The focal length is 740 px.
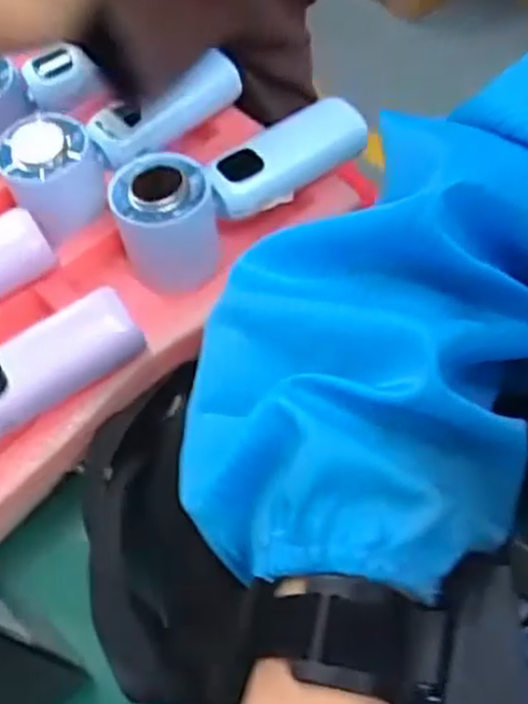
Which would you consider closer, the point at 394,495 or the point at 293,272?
the point at 394,495

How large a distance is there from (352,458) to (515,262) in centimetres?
9.8

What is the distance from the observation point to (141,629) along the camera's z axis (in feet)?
1.04

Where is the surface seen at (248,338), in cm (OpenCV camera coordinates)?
(-0.6, -0.5, 29.9)

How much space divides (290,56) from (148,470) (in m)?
0.39

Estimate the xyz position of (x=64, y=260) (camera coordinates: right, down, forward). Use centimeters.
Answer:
(-11.6, -5.2, 44.2)

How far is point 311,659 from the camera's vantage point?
0.23 meters

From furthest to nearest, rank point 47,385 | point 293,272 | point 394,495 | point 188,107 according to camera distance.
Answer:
point 188,107 > point 47,385 > point 293,272 > point 394,495

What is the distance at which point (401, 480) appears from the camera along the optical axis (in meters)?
0.24

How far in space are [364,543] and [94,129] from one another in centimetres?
32.0

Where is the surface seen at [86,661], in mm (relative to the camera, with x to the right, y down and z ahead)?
(-88, 154, 355)

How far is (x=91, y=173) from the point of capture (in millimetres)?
472

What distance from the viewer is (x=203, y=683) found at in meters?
0.31

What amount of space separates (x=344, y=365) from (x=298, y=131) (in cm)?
21.9

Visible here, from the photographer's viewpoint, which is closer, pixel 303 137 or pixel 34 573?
pixel 34 573

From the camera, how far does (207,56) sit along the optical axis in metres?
0.47

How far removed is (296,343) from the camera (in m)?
0.28

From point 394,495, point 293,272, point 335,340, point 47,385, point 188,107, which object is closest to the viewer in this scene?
point 394,495

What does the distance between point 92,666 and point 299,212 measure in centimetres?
27.9

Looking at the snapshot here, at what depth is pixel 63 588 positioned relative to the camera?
1.234 feet

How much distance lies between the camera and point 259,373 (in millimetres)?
292

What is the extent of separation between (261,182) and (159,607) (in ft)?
0.78

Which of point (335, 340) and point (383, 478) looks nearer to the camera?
point (383, 478)
